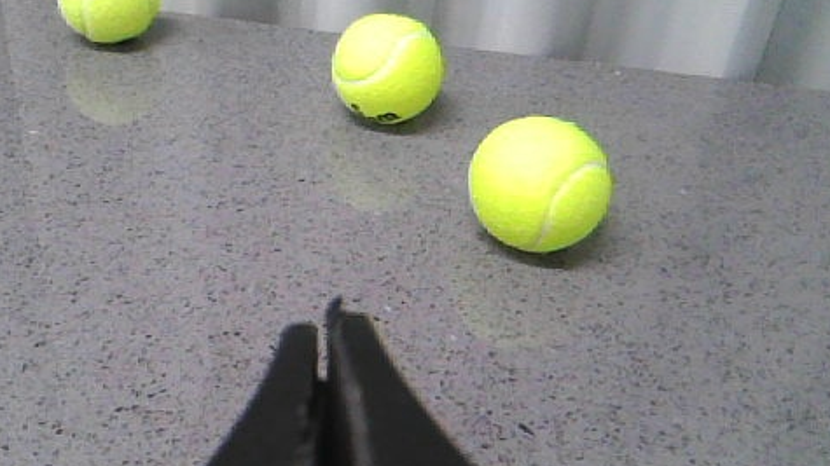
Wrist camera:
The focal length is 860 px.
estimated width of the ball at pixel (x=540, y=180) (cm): 7
